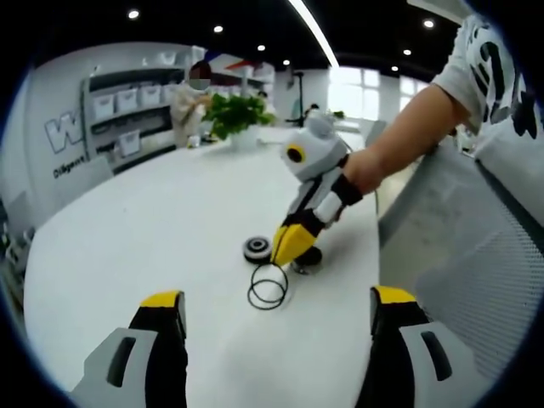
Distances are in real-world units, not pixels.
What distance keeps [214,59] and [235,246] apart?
161.78 inches

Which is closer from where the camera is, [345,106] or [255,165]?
[255,165]

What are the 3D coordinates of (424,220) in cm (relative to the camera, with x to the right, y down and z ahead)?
(23.3, 1.7, 21.2)

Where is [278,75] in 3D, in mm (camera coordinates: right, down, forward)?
(80, -3786, 4089)

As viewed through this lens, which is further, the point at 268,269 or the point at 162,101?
the point at 162,101

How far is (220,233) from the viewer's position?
0.300 metres

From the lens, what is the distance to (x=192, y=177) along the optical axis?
56.0 centimetres

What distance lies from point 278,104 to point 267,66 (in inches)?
47.19

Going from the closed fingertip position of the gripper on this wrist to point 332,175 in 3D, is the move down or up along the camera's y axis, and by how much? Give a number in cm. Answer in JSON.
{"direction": "up", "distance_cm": 10.0}

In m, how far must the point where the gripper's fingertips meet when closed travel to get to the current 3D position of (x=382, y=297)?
0.067

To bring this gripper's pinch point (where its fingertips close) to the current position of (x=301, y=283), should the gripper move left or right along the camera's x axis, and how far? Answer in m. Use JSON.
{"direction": "right", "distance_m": 0.029}

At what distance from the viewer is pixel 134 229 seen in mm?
306

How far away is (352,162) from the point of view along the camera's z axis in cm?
22.3

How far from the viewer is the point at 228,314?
0.566 ft

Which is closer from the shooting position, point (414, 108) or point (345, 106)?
point (414, 108)

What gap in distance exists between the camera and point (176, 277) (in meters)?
0.211

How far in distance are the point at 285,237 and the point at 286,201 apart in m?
0.200

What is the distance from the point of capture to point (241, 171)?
580mm

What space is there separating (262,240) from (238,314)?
4.34 inches

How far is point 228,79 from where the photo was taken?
280.8 cm

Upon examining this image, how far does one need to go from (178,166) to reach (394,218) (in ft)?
2.636

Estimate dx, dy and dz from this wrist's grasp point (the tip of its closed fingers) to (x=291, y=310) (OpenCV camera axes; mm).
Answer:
(14, 53, 62)

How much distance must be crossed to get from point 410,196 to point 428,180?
5.2 cm

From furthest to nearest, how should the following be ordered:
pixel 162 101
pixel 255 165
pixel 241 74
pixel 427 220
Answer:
1. pixel 241 74
2. pixel 162 101
3. pixel 255 165
4. pixel 427 220

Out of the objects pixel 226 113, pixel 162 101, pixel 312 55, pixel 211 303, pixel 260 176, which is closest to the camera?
pixel 211 303

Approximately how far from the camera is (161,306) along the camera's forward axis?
7.3cm

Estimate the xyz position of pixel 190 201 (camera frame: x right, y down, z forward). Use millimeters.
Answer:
(-207, -20, 408)
